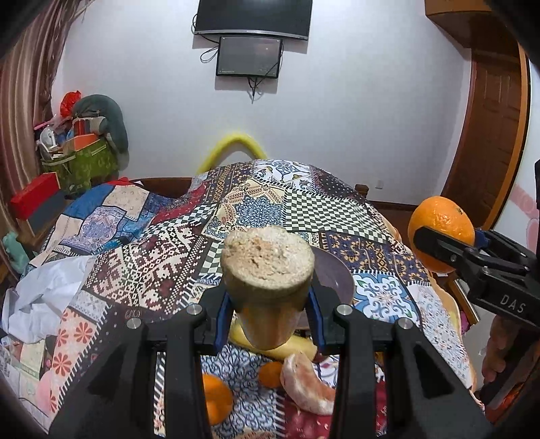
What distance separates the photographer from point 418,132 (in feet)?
4.569

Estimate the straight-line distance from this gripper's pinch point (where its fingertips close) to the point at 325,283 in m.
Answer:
0.220

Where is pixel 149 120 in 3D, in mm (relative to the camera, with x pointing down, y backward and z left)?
(-701, -1195, 880)

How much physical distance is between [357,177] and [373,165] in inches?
6.87

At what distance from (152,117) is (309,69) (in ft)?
3.757

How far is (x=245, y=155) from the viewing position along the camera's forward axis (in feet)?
4.729

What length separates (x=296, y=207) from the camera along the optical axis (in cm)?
55.1

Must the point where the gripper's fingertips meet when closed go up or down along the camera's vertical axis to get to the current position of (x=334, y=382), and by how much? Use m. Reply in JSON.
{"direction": "down", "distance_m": 0.166}

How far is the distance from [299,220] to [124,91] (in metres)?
1.560

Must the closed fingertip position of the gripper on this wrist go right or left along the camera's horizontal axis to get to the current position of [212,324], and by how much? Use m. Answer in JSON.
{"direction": "left", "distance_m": 0.023}

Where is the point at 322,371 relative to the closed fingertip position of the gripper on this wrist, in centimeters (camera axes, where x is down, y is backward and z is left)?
(15.8, -7.1, -6.5)

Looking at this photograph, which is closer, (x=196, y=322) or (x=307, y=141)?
(x=196, y=322)

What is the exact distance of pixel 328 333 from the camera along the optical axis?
6.8 cm

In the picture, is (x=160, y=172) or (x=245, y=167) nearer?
(x=245, y=167)

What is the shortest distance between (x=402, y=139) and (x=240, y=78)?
1.396m

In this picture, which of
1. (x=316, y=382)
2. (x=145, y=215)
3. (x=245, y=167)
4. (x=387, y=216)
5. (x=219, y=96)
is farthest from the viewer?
(x=387, y=216)

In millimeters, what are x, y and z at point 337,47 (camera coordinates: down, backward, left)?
(-1175, -1017, -461)

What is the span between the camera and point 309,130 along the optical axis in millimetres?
1387

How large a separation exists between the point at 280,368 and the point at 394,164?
1.889 m

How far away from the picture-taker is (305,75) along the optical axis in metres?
1.146

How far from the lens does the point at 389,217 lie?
172.3 cm

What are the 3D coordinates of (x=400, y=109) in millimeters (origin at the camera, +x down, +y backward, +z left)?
(-882, -1281, -1057)

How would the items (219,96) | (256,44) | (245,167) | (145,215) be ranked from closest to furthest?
1. (245,167)
2. (145,215)
3. (256,44)
4. (219,96)

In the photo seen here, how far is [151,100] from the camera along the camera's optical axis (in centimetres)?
111.6

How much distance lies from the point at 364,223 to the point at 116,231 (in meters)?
0.843

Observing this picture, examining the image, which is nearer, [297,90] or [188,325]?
[188,325]

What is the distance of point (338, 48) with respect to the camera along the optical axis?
3.348 ft
